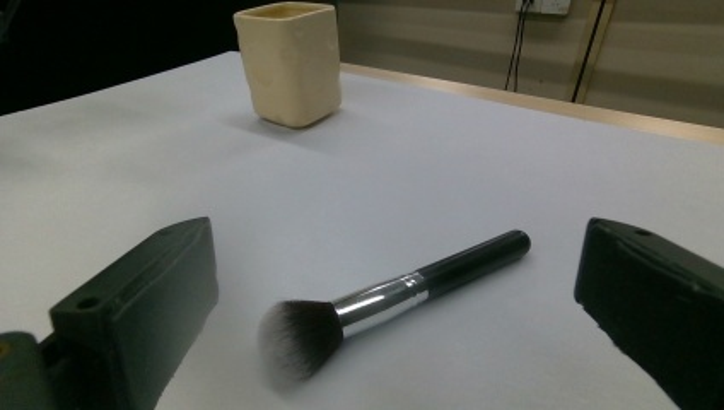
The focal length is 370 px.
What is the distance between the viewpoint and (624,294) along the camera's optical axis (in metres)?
0.073

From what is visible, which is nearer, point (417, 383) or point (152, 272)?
point (152, 272)

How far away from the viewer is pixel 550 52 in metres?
1.290

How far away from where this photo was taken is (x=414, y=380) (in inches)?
6.67

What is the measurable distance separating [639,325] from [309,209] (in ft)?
0.751

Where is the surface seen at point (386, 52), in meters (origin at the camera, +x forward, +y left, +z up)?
(1.634, -0.116, 0.679)

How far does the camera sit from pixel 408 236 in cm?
24.9

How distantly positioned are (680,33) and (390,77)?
108.0 cm

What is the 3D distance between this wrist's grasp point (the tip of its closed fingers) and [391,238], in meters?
0.138

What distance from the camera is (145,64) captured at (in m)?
0.842

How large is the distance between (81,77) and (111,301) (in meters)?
0.907

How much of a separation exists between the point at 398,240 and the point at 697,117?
4.636 feet

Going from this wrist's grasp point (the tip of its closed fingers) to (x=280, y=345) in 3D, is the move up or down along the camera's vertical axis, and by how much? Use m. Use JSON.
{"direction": "down", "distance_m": 0.054}

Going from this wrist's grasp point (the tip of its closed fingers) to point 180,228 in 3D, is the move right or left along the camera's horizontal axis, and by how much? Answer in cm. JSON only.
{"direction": "left", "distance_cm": 5.0}

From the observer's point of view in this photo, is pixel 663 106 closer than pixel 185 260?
No

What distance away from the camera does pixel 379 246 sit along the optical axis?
24.2 cm

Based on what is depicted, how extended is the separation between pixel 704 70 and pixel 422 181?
1.314 meters

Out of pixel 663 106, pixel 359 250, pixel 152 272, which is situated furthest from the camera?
pixel 663 106

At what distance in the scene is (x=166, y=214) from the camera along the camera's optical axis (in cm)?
28.2

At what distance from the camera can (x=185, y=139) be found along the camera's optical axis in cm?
38.7

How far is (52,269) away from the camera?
0.238 m

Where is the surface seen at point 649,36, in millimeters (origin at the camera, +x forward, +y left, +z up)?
(1132, -890, 520)

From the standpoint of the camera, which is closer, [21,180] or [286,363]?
[286,363]

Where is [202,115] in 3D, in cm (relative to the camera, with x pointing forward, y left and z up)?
(43.7, 18.7, 10.7)

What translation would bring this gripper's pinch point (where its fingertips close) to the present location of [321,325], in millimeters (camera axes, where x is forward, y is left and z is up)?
(59, 27, -47)

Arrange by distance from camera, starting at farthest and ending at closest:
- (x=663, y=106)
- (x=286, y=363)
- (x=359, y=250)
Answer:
(x=663, y=106), (x=359, y=250), (x=286, y=363)

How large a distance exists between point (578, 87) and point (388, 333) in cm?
143.0
